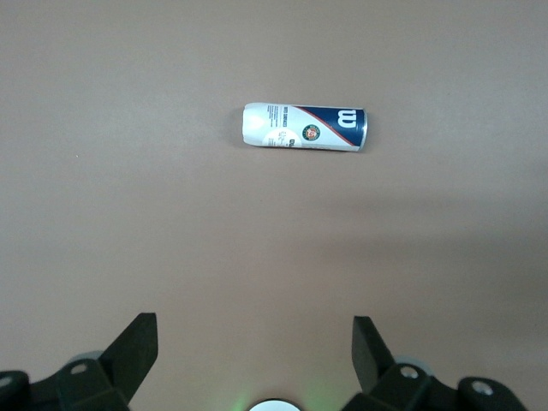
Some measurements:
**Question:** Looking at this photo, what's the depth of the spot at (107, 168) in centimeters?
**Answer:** 64.2

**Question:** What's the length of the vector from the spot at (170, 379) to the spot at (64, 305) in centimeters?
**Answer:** 27.4

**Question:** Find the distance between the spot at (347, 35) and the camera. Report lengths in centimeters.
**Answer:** 60.3

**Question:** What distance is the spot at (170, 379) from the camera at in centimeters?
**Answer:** 71.6

